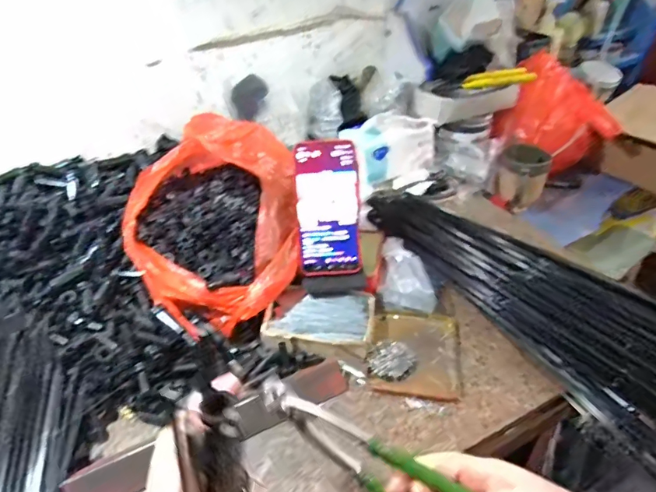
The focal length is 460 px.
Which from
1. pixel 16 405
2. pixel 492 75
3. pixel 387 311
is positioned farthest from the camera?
pixel 492 75

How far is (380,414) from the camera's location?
1.625 ft

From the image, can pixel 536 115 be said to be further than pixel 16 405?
Yes

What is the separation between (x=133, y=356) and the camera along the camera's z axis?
51.3 cm

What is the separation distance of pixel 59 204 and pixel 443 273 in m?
0.57

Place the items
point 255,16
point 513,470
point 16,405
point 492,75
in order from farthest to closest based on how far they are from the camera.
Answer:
1. point 492,75
2. point 255,16
3. point 16,405
4. point 513,470

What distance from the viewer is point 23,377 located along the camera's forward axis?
47.4 cm

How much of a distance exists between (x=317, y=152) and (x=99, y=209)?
0.34 meters

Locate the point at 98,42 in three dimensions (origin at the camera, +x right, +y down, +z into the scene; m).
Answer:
(-0.364, -0.323, 0.722)

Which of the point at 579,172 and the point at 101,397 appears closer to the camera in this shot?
the point at 101,397

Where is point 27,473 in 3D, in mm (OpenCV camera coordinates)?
(-275, 208, 414)

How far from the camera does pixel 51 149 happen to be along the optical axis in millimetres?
753

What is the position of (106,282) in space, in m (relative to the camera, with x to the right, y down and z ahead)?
(-0.291, 0.049, 0.598)

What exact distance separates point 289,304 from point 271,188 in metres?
0.15

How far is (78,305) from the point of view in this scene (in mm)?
564

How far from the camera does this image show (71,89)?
0.73 meters

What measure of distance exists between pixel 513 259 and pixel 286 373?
323 millimetres

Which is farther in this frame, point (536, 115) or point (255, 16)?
point (536, 115)

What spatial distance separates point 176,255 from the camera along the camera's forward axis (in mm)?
575

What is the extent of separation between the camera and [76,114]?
0.75 metres

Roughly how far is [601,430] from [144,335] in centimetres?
49.8

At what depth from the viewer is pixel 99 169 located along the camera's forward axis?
745 millimetres

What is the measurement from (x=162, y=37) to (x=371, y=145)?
384 mm
